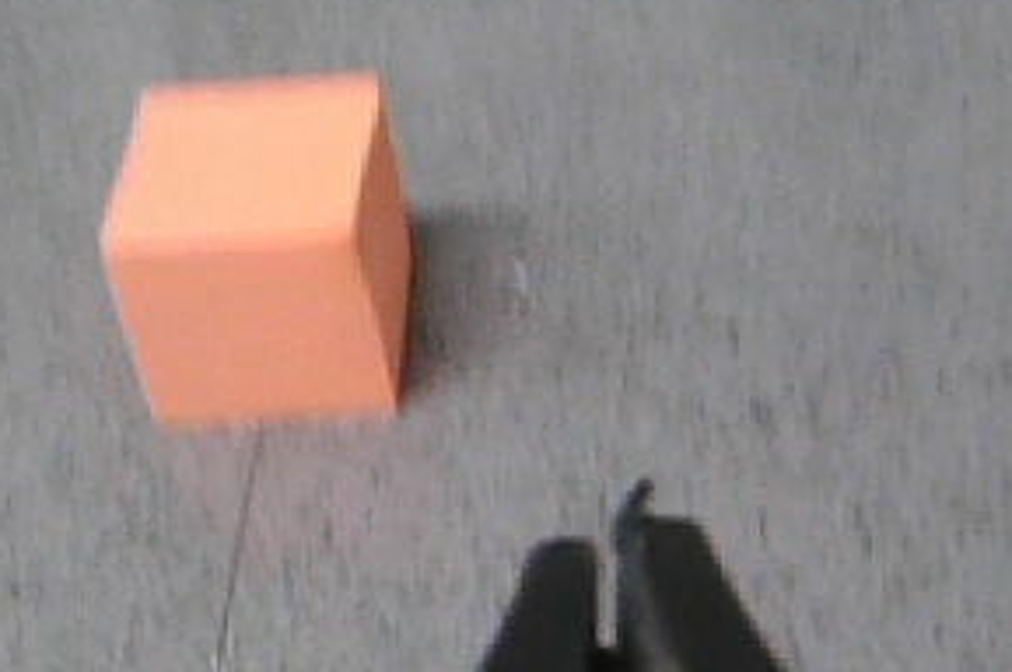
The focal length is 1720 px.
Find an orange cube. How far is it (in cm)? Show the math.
Pixel: (253, 236)
Endpoints: (246, 80), (267, 415)
Span in the image = √((267 − 246)² + (415 − 80)²) = 336 px
Physical span ≈ 8.4 cm
Depth = focal length × physical span / span in the image = 1720 × 8.4 / 336 = 43.0 cm
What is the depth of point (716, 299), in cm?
44.7
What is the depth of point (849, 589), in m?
0.374
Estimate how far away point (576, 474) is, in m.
0.407
